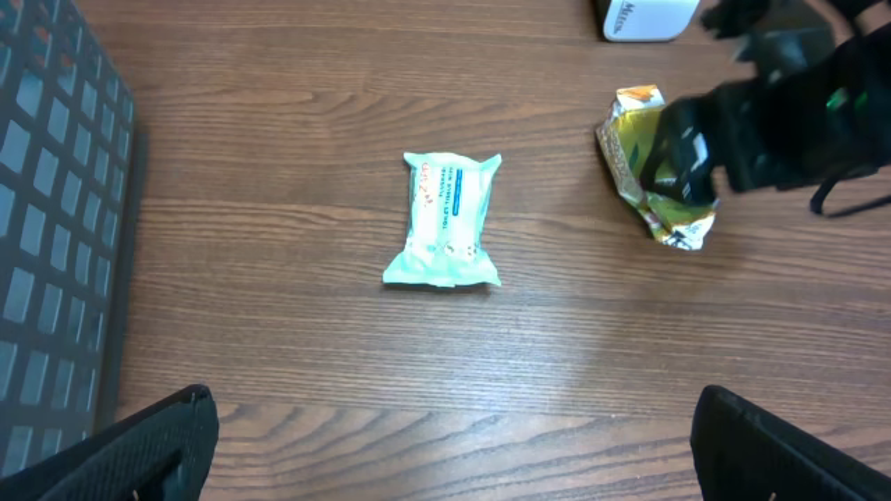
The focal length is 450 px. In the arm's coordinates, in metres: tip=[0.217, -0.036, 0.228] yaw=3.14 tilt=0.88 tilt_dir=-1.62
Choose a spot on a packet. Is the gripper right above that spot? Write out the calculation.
Packet: pixel (443, 259)
Where the gripper would land: (424, 441)
Offset right in the picture ≈ 0.011 m
Offset up in the picture ≈ 0.127 m
Picture right, in the arm's axes = (cos(yaw), sin(yaw)) = (cos(3.14), sin(3.14)) = (-1.000, 0.002)
Picture up, in the arm's axes = (-sin(yaw), cos(yaw)) = (-0.002, -1.000)
Move = offset right × picture right + offset up × picture up = 0.011 × (-1.000, 0.002) + 0.127 × (-0.002, -1.000) = (-0.011, -0.127) m
New position = tip + move = (0.217, -0.036) + (-0.011, -0.127) = (0.206, -0.163) m
Distance to move = √((-0.011)² + (-0.127)²) = 0.127 m
Lined up (within 0.02 m)? 0.127 ≥ 0.02, so no
